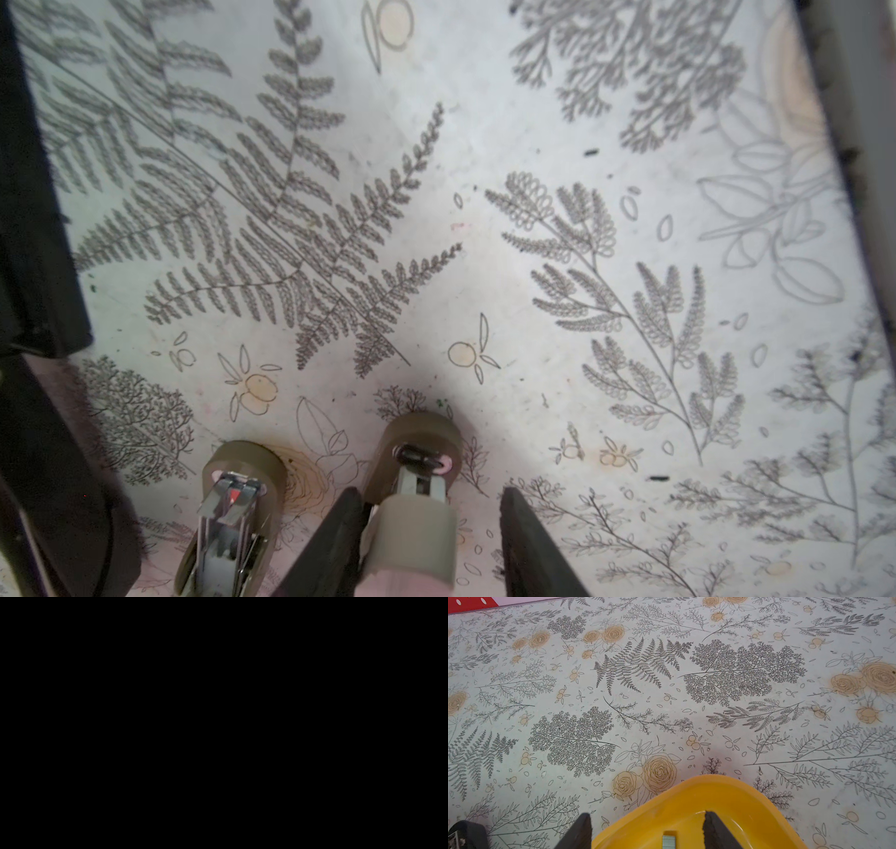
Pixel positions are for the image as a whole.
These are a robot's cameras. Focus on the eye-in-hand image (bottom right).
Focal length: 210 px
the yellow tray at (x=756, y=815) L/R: right
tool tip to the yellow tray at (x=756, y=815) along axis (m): 0.05
